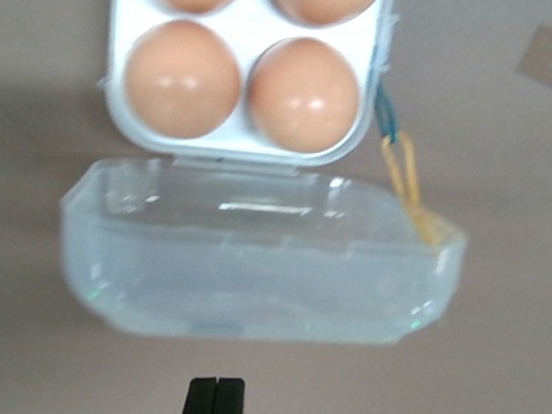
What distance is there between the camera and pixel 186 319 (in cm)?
14.4

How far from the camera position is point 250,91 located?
0.679ft

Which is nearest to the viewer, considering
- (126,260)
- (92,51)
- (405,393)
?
(126,260)

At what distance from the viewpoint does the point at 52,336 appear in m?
0.264

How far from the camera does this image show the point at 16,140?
0.761ft

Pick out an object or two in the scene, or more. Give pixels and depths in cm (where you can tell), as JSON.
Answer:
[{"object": "lid", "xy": [263, 258], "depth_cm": 14.9}, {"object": "white tray", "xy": [245, 33], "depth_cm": 20.7}, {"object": "yellow band", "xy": [408, 179]}]

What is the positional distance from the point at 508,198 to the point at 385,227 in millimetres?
81

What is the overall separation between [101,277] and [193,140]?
0.278 ft

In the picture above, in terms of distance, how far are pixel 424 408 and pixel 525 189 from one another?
13.4 centimetres

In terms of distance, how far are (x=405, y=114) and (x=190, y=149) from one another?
0.105m

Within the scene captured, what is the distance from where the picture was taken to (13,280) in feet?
0.825

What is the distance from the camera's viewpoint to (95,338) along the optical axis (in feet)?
0.880

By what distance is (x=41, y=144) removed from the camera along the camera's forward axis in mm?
234

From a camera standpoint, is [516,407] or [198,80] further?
[516,407]

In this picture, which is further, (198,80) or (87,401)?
(87,401)

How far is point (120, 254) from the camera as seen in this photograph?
13.8cm

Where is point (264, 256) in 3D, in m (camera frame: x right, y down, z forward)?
(-0.003, 0.013, 0.149)

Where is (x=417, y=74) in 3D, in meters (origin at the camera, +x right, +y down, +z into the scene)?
(0.064, -0.060, 0.254)
